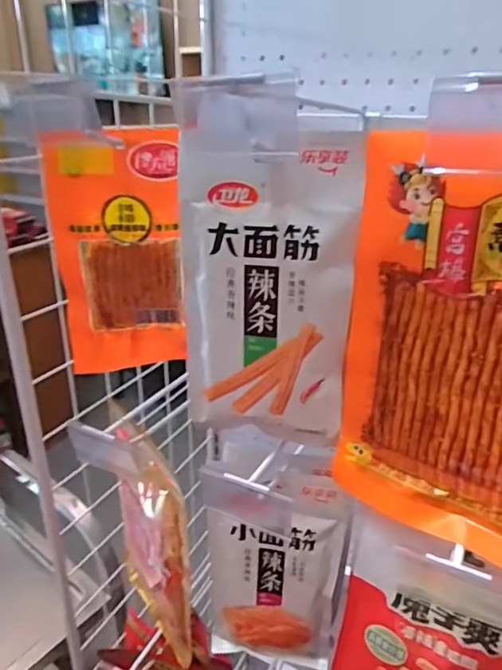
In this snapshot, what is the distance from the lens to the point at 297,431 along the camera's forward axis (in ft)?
1.36

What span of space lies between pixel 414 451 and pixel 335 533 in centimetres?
14.1

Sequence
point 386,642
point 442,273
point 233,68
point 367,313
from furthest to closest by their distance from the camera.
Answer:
point 233,68 > point 386,642 > point 367,313 > point 442,273

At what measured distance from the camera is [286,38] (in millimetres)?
557

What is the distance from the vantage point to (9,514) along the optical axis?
1.08m

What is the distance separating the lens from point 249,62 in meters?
0.58

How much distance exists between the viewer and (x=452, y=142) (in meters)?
0.29

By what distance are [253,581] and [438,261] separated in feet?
1.14

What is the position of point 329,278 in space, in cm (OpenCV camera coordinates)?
(5.5, -3.9, 35.1)

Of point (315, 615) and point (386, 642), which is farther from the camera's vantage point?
point (315, 615)

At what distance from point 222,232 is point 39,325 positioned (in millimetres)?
221

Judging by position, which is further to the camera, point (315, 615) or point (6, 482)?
point (6, 482)

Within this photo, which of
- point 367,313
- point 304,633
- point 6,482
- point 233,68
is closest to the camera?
point 367,313

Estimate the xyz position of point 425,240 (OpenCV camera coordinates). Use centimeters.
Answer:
(10.9, -5.9, 31.3)

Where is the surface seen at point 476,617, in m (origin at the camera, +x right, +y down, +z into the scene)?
(0.170, 0.213, 0.378)

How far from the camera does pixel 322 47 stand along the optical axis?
54.3 cm

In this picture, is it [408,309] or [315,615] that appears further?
[315,615]

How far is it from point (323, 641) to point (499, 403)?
33.8 cm

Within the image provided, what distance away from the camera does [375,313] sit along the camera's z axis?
0.35 meters

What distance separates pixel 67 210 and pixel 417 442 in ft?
1.08

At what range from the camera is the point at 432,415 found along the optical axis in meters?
0.34

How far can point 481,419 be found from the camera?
0.32 meters

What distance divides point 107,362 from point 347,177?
279 mm
